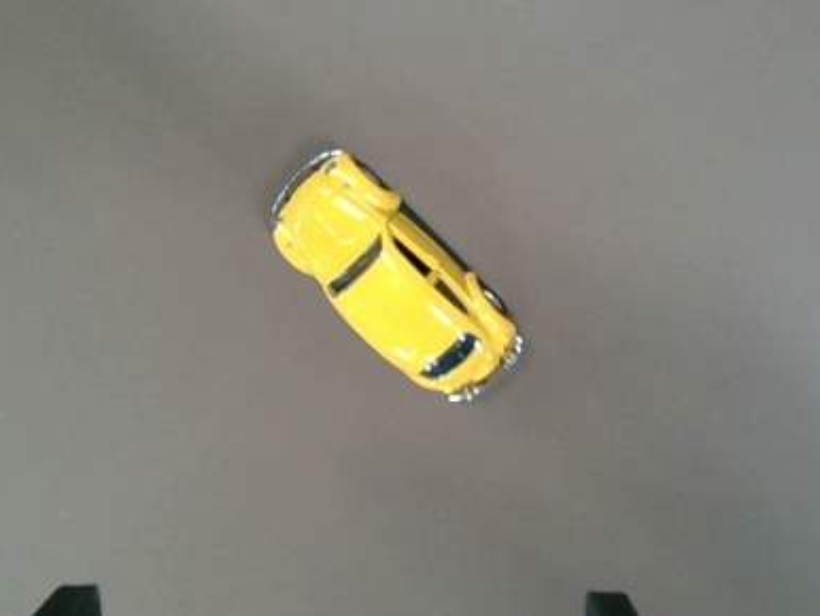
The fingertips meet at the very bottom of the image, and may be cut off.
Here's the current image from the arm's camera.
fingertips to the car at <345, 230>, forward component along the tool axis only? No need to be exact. 6 in
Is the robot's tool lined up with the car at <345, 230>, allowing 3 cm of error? no
